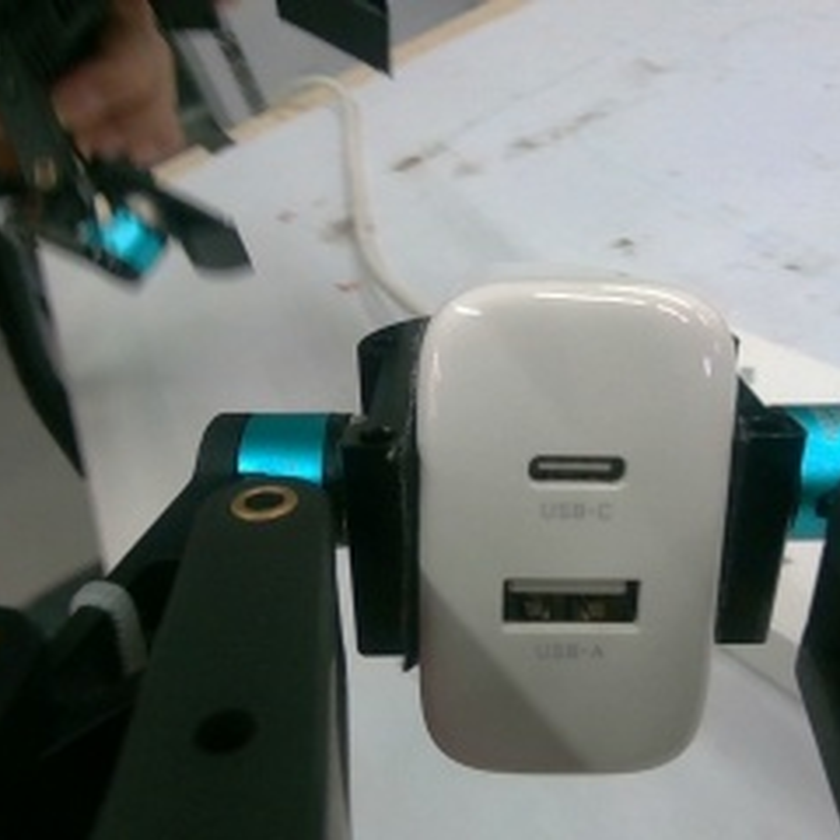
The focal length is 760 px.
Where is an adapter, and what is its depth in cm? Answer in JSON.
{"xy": [575, 372], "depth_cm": 8.3}
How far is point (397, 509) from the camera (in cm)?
8.6
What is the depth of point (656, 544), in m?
0.086
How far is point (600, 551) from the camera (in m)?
0.086
